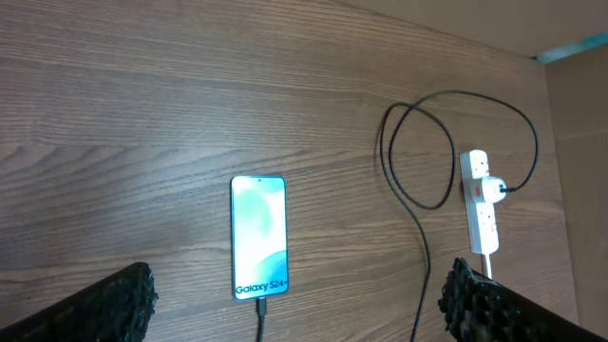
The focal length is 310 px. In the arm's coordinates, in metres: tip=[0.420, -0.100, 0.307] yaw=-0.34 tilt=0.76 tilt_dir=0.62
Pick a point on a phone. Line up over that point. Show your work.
Phone: pixel (260, 265)
Spot straight below the gripper: (177, 231)
Gap right in the picture ≈ 0.104 m
Gap up in the picture ≈ -0.044 m
Picture right, in the arm's axes = (cos(yaw), sin(yaw)) = (cos(-0.34), sin(-0.34)) = (0.943, -0.333)
Picture up, in the arm's axes = (-sin(yaw), cos(yaw)) = (0.333, 0.943)
Move = gap right × picture right + gap up × picture up = 0.104 × (0.943, -0.333) + (-0.044) × (0.333, 0.943) = (0.083, -0.076) m
Target = tip + move = (0.420, -0.100) + (0.083, -0.076) = (0.503, -0.176) m
Distance to move = √(0.083² + (-0.076)²) = 0.113 m
Lined up already (within 0.02 m)? 0.113 ≥ 0.02, so no
